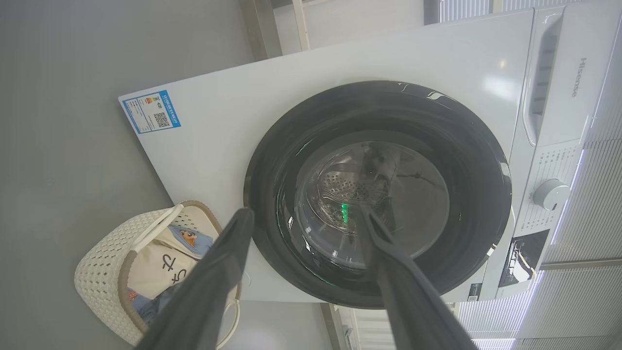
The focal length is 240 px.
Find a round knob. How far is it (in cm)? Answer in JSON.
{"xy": [549, 194], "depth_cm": 42.3}
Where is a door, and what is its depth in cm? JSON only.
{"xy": [379, 107], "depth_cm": 35.8}
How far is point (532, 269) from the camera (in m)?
0.53
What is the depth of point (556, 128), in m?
0.39
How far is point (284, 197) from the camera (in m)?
0.46
